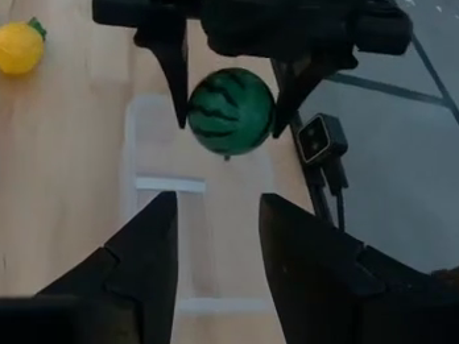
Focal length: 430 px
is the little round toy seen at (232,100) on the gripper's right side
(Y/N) Y
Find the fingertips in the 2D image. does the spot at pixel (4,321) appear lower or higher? lower
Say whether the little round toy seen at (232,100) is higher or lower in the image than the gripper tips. higher
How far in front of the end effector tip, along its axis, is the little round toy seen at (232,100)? 17.6 centimetres
